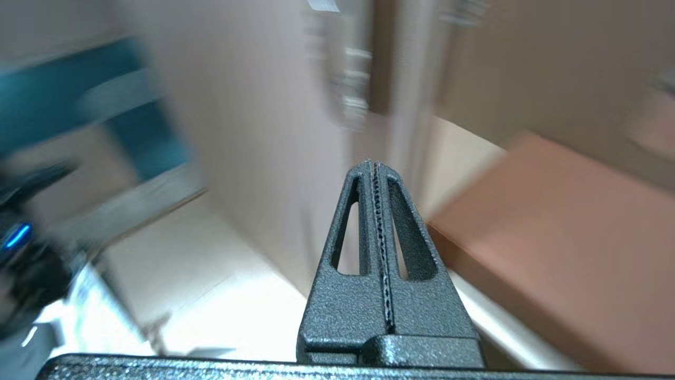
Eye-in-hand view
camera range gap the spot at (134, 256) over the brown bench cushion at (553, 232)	25.7in
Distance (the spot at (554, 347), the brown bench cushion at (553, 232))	7.9in
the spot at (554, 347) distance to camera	22.9in
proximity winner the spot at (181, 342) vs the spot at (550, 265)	the spot at (550, 265)
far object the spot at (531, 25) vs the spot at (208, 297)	the spot at (208, 297)
